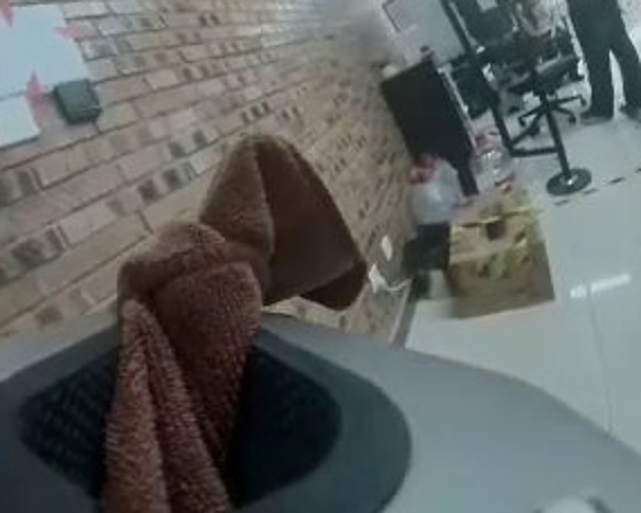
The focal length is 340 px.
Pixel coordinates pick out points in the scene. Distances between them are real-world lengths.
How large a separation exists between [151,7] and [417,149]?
208.0cm

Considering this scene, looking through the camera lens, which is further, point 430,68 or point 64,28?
point 430,68

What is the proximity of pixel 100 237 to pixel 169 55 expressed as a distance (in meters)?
0.571

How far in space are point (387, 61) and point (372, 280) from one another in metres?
1.817

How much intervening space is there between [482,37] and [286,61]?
1.737 metres

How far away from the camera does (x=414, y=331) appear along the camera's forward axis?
1813 millimetres

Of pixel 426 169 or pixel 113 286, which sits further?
pixel 426 169

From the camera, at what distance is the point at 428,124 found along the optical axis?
7.643 feet

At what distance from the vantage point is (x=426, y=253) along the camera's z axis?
1841mm

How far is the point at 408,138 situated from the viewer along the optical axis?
2.431m

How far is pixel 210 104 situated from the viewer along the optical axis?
884mm

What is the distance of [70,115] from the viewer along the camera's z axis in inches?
20.34

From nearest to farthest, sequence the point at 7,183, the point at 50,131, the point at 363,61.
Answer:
the point at 7,183 → the point at 50,131 → the point at 363,61

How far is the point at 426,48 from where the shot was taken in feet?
9.109

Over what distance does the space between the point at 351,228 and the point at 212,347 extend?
144.1cm

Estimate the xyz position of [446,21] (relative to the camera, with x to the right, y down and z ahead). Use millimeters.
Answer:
(1441, -2180, 3005)

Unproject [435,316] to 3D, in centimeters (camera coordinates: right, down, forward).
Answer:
(57.0, 30.4, 184.1)

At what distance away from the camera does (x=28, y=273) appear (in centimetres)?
45.6

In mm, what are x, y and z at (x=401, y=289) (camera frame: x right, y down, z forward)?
(402, 166, 1841)

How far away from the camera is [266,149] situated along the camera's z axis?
0.356 feet

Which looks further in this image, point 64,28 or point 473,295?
point 473,295

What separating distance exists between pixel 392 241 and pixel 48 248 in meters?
1.614

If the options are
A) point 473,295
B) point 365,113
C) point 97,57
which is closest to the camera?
point 97,57
